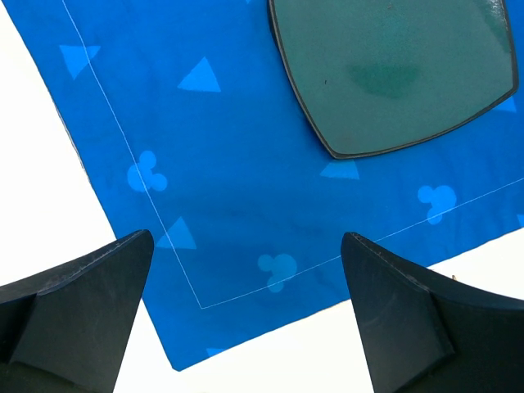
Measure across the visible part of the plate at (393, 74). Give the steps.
Actual size ≈ 18.9 cm
Opposite edges: (289, 79), (517, 79)
Size in the image = 517 − 289 = 228 px
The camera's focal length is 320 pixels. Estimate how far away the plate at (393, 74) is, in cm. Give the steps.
Distance = focal length × actual size ÷ size in the image = 320 × 18.9 ÷ 228 = 26.5 cm
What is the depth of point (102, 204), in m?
0.272
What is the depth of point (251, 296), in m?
0.286
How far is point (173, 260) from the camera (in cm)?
27.9
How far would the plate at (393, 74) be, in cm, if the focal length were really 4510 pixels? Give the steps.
Distance = focal length × actual size ÷ size in the image = 4510 × 18.9 ÷ 228 = 373.9 cm
